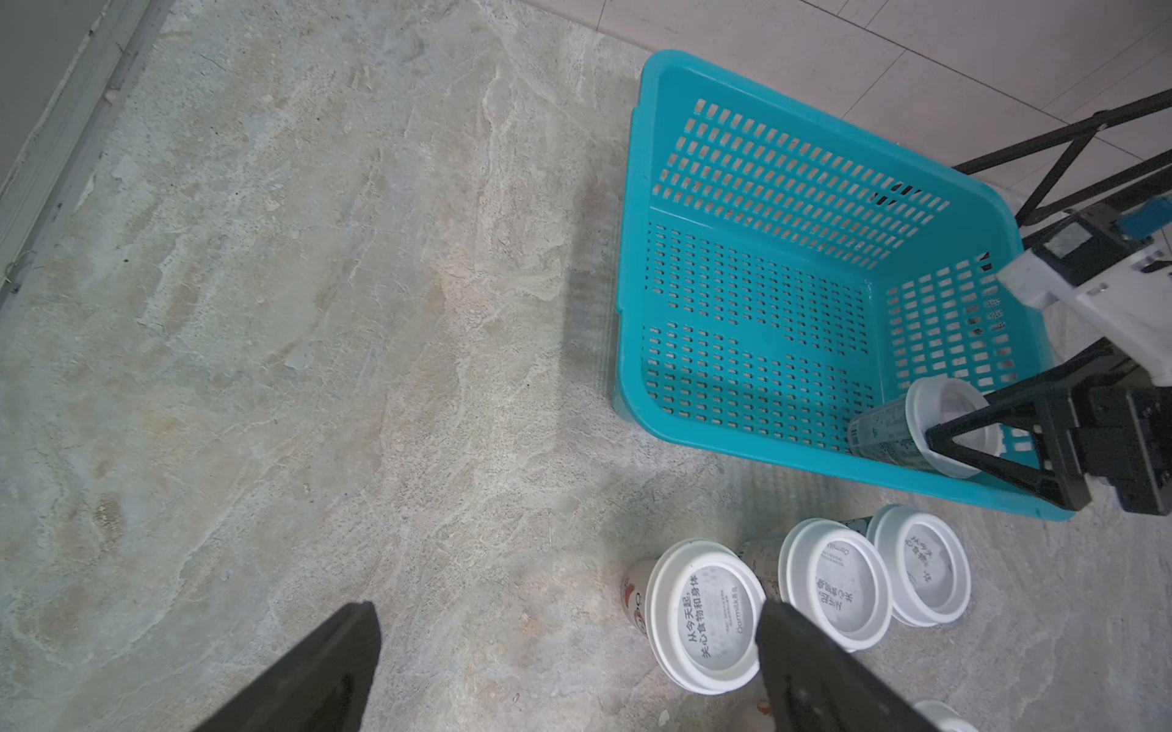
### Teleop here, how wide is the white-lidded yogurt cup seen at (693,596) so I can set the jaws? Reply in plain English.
The estimated width of the white-lidded yogurt cup seen at (693,596) is 6.9 centimetres.

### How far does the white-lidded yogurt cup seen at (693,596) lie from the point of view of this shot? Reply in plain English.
The camera sees the white-lidded yogurt cup seen at (693,596) at a depth of 22.6 centimetres.

